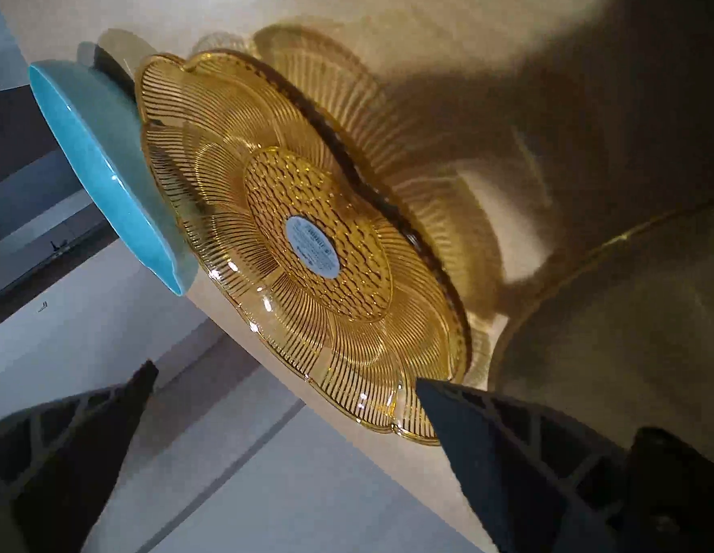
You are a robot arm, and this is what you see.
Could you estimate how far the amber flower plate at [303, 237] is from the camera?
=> 21.1 centimeters or so.
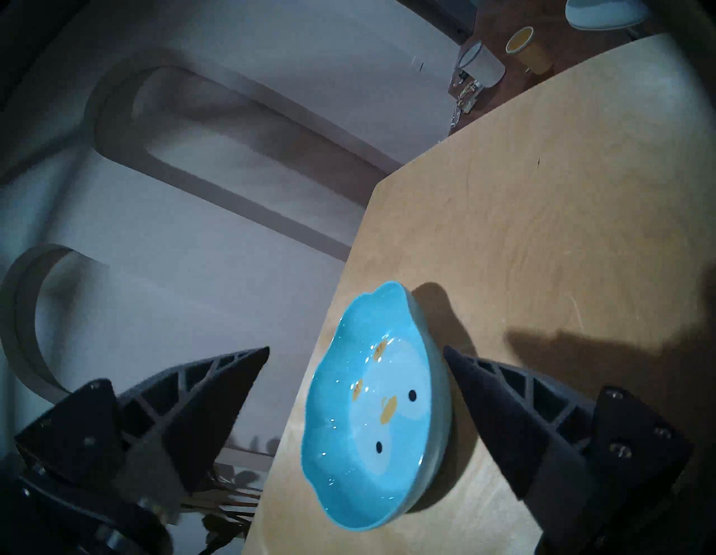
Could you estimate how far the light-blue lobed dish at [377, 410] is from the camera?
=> 29.5 centimeters or so.
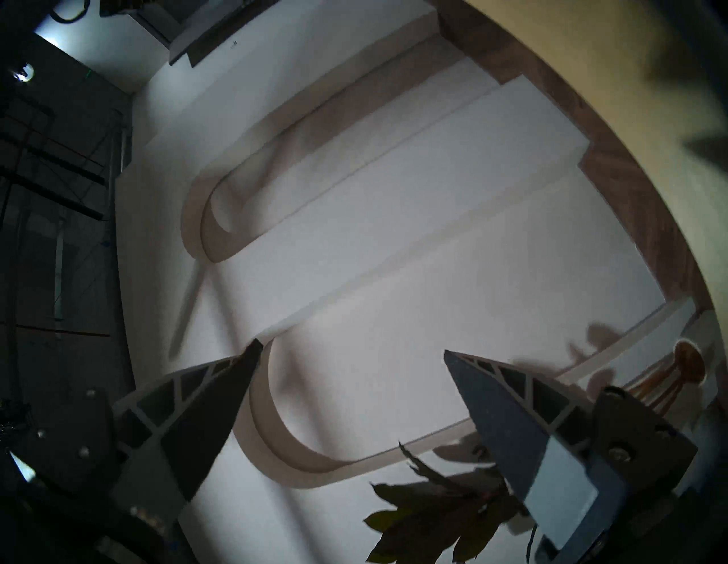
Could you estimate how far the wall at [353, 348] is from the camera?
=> 143.3 centimeters or so.
